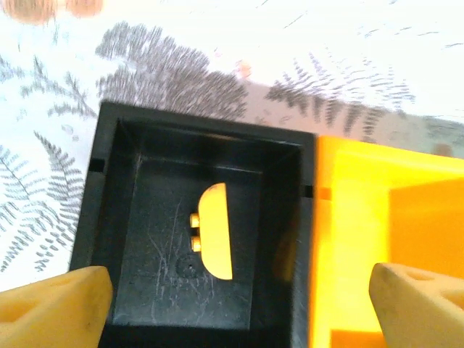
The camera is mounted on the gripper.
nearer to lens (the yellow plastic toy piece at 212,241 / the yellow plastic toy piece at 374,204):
The yellow plastic toy piece at 212,241.
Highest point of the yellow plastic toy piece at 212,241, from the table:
35 millimetres.
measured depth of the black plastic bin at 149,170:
216 millimetres.
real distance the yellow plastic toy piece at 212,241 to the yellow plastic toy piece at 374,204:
152 millimetres.
